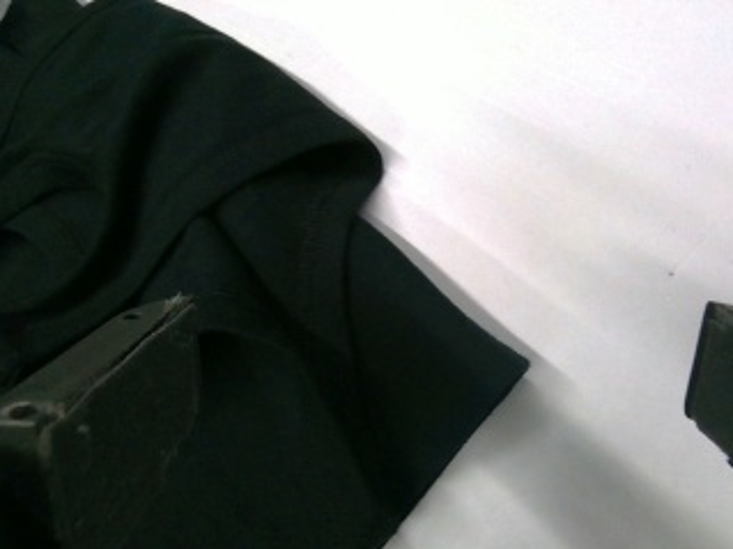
Work out how much farther the point at x=120, y=191 lies from the camera than the point at x=338, y=416 does.
1.5 inches.

Work out how much farther the point at x=205, y=263 lies from the camera than the point at x=704, y=375 does.
3.2 inches.

Work out how much farther the point at x=329, y=462 lies from the camera than the point at x=557, y=508 does.
0.9 inches.

Tell me the distance between the point at x=557, y=508 and the point at x=479, y=168.
4.4 inches.

Let me check the distance from the point at x=329, y=462 to the point at x=704, y=375.
4.2 inches.

Estimate the distance that separates the point at x=205, y=263 and the point at x=338, y=416.
2.6 inches.

